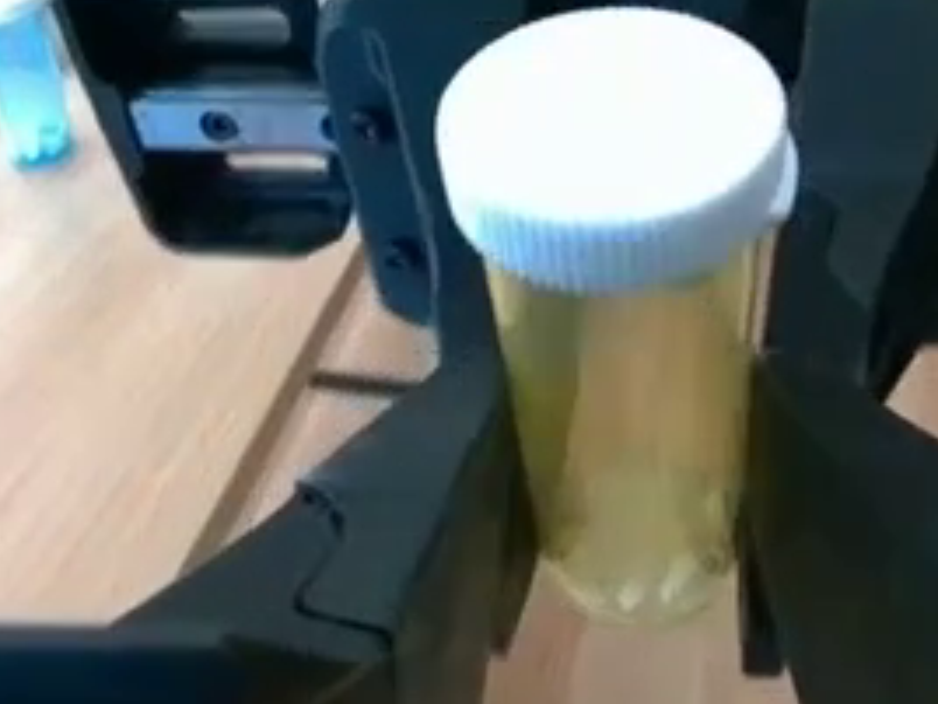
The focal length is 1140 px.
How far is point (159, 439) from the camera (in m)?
0.28
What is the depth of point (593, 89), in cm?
8.6
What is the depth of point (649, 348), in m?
0.09
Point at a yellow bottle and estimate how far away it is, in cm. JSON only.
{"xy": [614, 117], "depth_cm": 8.3}
